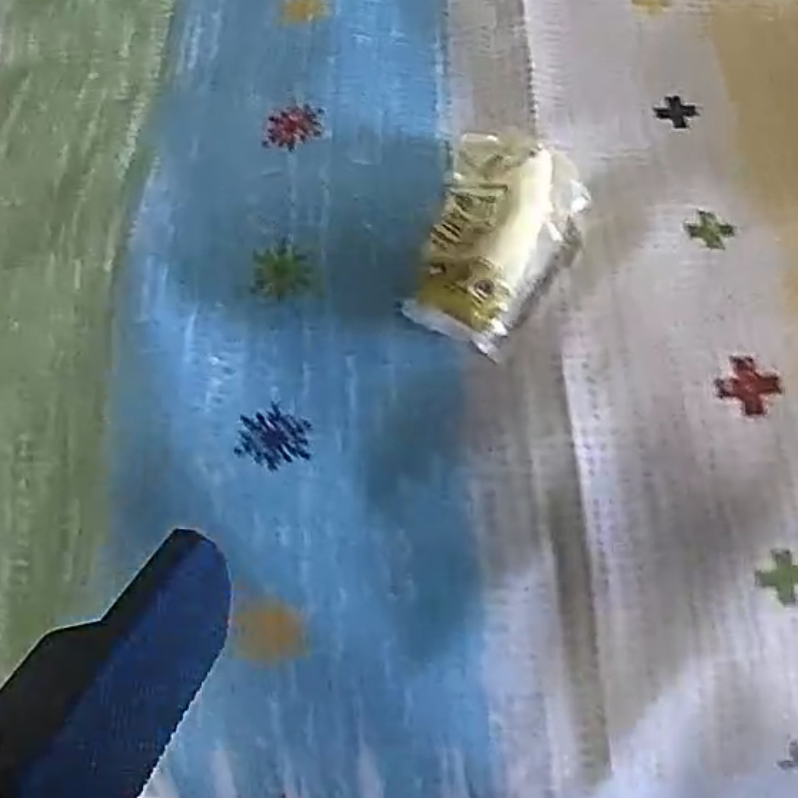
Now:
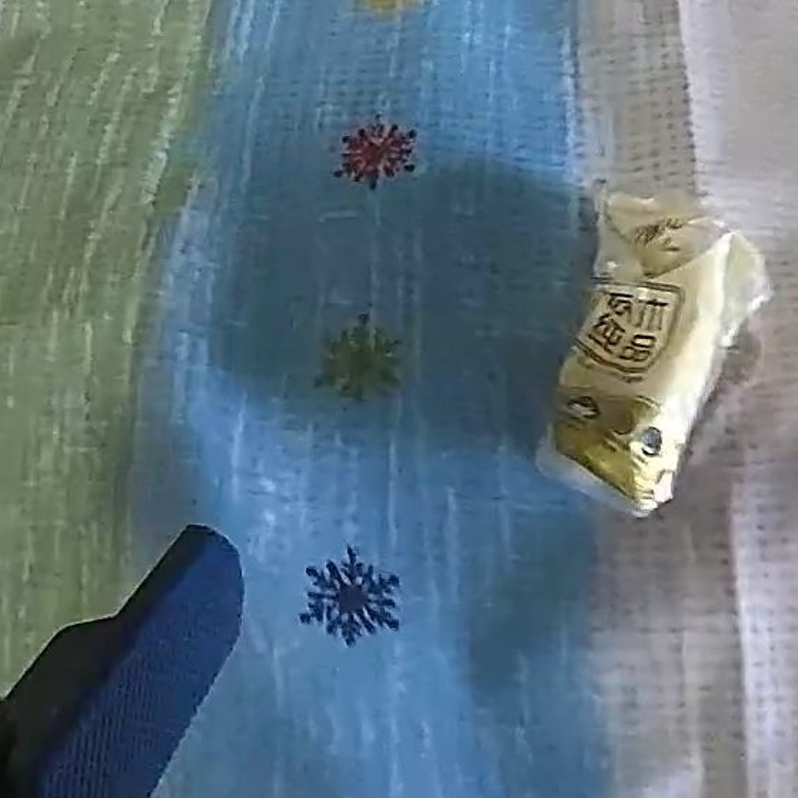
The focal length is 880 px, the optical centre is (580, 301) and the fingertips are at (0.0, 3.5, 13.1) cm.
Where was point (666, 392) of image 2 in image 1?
[496, 254]
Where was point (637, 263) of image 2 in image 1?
[478, 175]
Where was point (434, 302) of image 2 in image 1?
[337, 226]
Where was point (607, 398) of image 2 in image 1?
[453, 262]
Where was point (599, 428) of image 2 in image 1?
[446, 279]
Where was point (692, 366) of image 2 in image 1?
[518, 239]
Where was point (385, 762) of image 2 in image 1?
[298, 558]
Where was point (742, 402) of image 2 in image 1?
[571, 279]
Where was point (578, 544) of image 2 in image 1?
[448, 389]
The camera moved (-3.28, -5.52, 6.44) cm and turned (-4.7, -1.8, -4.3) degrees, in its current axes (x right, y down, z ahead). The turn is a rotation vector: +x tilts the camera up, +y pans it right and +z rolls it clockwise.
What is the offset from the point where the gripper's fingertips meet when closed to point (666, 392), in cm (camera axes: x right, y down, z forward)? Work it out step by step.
In image 1: (496, 254)
Lens distortion: small
Without the rotation = (496, 254) rotated by (4.7, 1.8, 4.3) degrees = (530, 176)
Parallax in y = 176 - 392 = -216 px
Pixels from centre = 176 - 301 = -125 px
Depth = (focal length * move down - pixels from centre * move ahead) / parallax = (880 * (-5.52) - (-125) * 6.44) / (-216) = (-4857.6 - (-805)) / (-216) = -4052.6 / (-216) = 18.8 cm
Right of the camera = (x - centre x) * depth / focal length = (666 - 580) * 18.8 / 880 = 1.8 cm
Down from the camera = (y - centre y) * depth / focal length = (392 - 301) * 18.8 / 880 = 1.9 cm
Offset = (right, down, depth) - fingertips = (1.8, 1.9, 18.8) - (0.0, 3.5, 13.1) = (1.8, -1.6, 5.7) cm
Between the fingers? no
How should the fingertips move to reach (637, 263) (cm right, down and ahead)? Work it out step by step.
In image 1: (478, 175)
Lens distortion: small
Without the rotation = (478, 175) rotated by (4.7, 1.8, 4.3) degrees = (517, 94)
Parallax in y = 94 - 263 = -169 px
Pixels from centre = 94 - 301 = -207 px
Depth = (focal length * move down - pixels from centre * move ahead) / parallax = (880 * (-5.52) - (-207) * 6.44) / (-169) = (-4857.6 - (-1333.08)) / (-169) = -3524.52 / (-169) = 20.9 cm
Right of the camera = (x - centre x) * depth / focal length = (637 - 580) * 20.9 / 880 = 1.4 cm
Down from the camera = (y - centre y) * depth / focal length = (263 - 301) * 20.9 / 880 = -0.9 cm
Offset = (right, down, depth) - fingertips = (1.4, -0.9, 20.9) - (0.0, 3.5, 13.1) = (1.4, -4.4, 7.8) cm
Between the fingers? no
